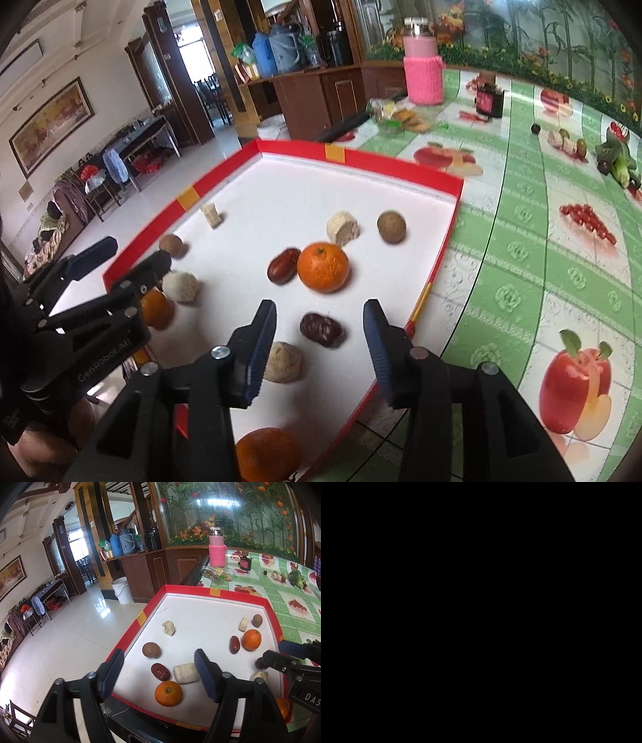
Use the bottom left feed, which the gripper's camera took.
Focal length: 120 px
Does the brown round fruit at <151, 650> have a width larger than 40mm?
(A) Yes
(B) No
B

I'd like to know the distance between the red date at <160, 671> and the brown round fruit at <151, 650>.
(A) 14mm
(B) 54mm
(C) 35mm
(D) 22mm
C

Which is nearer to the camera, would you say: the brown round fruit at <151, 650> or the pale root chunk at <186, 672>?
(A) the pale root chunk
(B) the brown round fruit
A

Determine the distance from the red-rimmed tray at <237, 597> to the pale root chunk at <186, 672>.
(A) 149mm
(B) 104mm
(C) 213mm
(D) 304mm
C

